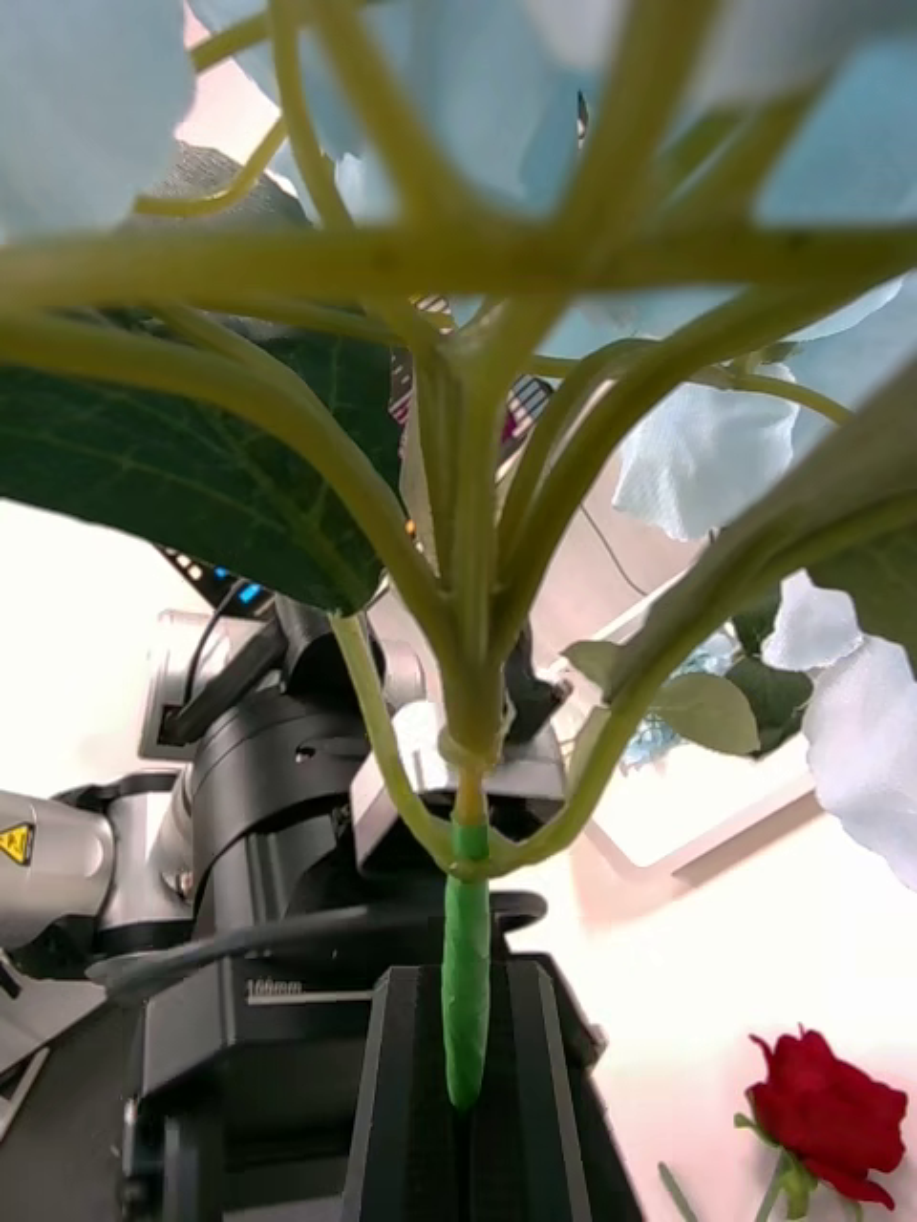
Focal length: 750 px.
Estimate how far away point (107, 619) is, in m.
2.305
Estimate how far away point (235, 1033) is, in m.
0.160
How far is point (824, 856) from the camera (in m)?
0.576
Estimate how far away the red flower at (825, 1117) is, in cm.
40.7
